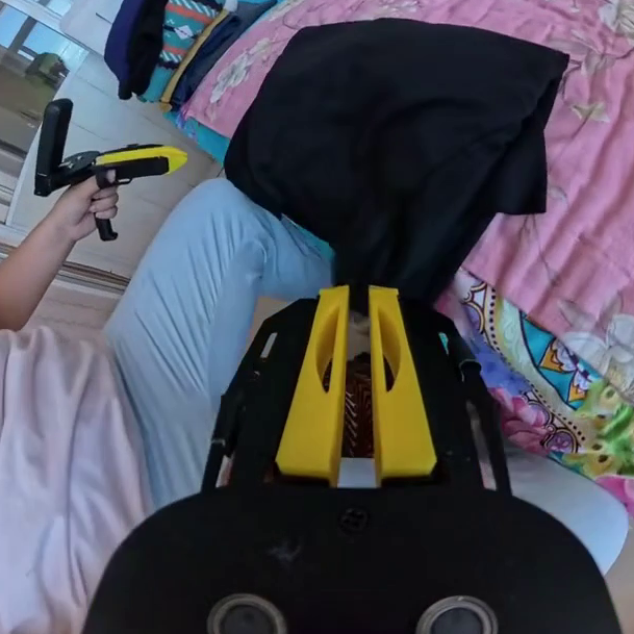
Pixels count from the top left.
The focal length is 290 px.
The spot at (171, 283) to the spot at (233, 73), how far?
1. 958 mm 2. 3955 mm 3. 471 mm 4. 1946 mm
3
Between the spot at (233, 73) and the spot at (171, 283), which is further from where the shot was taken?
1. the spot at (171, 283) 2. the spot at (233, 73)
2
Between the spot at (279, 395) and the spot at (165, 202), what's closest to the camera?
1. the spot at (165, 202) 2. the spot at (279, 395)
2
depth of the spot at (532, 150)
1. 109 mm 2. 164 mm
2
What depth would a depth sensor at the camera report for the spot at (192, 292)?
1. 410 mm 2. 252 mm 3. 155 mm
1
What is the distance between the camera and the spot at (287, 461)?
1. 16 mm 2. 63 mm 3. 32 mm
2
